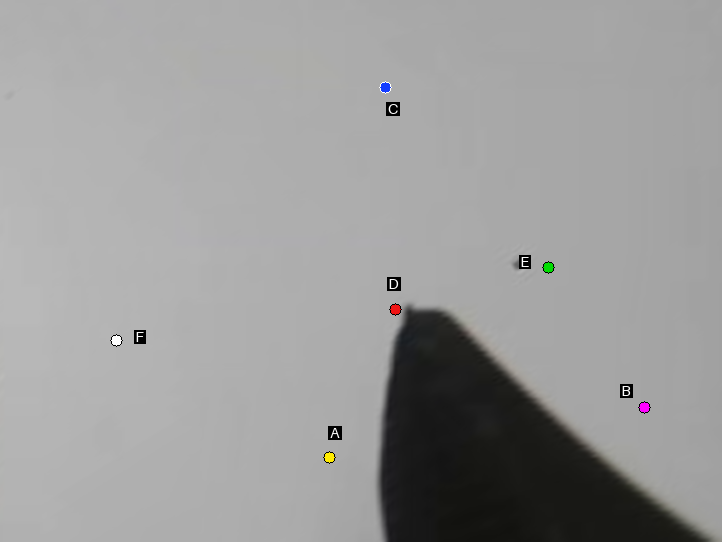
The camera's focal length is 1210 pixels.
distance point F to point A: 2.7 inches
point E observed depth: 14.9 inches
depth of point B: 14.4 inches
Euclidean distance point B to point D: 3.0 inches
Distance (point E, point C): 3.0 inches
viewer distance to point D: 14.4 inches
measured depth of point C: 15.6 inches
